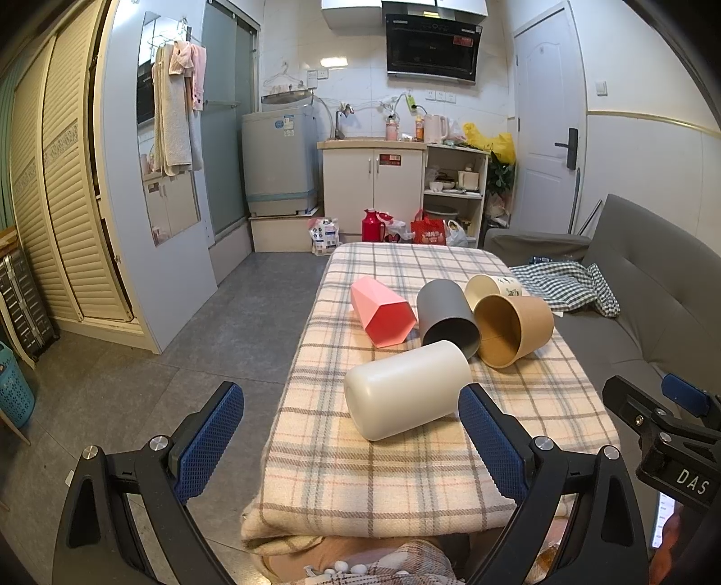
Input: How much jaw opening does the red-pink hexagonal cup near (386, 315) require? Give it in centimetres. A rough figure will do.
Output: 6 centimetres
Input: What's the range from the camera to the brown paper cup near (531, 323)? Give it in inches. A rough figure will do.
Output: 11 inches
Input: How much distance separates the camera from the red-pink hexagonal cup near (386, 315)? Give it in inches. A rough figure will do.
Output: 13 inches
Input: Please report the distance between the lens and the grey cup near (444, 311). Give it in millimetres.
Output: 294 millimetres
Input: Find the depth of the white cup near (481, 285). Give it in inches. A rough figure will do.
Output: 15 inches
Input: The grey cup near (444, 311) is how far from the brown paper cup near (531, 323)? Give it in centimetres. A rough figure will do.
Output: 11 centimetres
